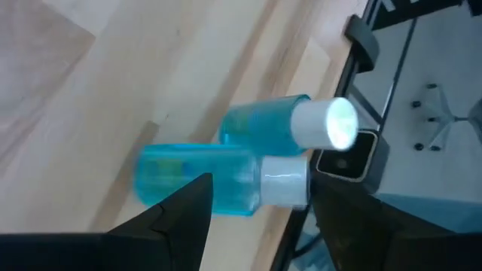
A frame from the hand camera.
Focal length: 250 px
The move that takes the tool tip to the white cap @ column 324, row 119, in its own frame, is 26 mm to the right, 27 mm up and 7 mm forward.
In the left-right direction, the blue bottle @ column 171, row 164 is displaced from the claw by 48 mm to the left.
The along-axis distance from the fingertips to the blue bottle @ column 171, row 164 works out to 22 mm.
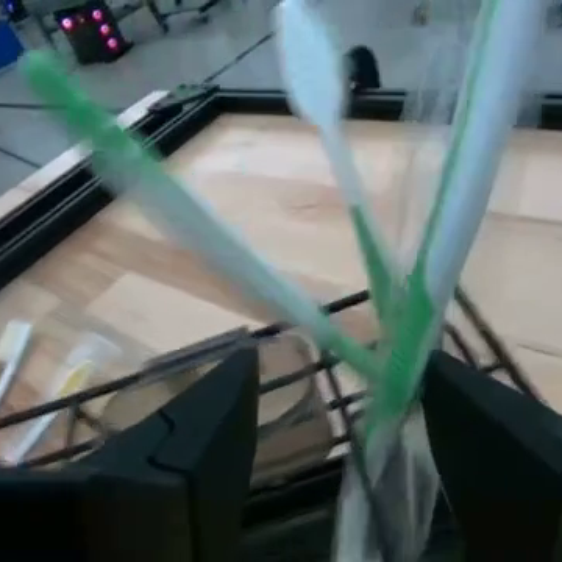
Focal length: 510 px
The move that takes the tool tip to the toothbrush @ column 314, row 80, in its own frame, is 5 mm to the left, 59 mm up and 40 mm forward.
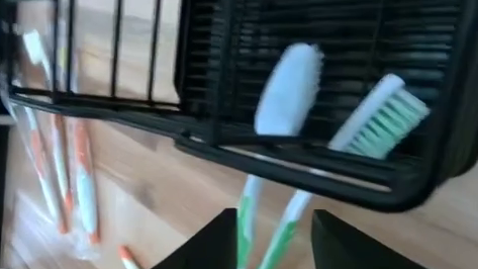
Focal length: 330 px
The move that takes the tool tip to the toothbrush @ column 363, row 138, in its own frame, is 25 mm to the right, 29 mm up and 2 mm back.
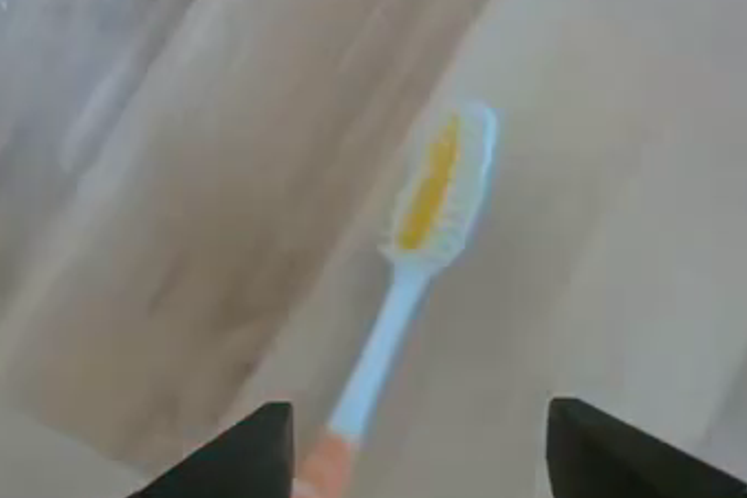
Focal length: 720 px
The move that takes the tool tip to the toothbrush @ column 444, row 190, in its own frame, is 5 mm to the right, 29 mm up and 38 mm forward.
